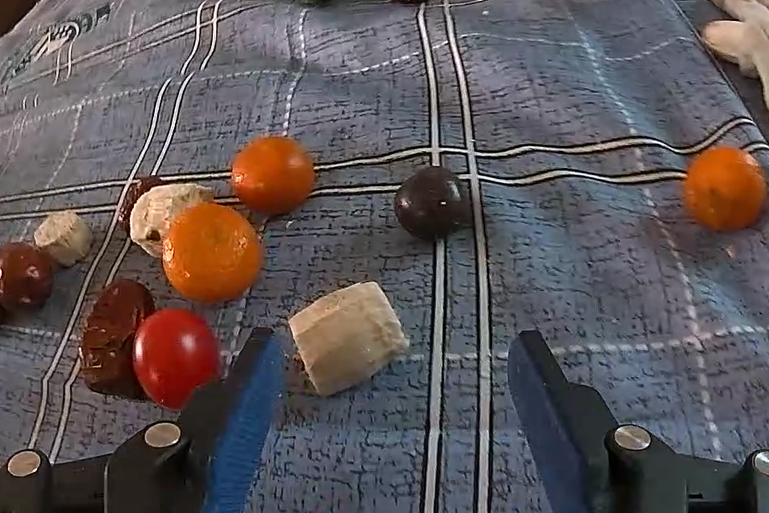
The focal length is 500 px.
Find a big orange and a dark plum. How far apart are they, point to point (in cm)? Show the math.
Big orange: at (210, 252), depth ≈ 15.5 cm
Dark plum: at (430, 202), depth ≈ 16.7 cm
Gap across the image ≈ 7.4 cm
Depth gap = 16.7 - 15.5 = 1.2 cm
Straight-line distance = √(gap across the image² + depth gap²) = √(7.4² + 1.2²) = 7.5 cm
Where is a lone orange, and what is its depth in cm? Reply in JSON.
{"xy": [723, 187], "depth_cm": 14.0}
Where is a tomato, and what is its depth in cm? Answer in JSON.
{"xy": [176, 355], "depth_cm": 13.4}
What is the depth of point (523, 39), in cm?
23.0
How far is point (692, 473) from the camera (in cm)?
5.9
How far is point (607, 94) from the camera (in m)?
0.199
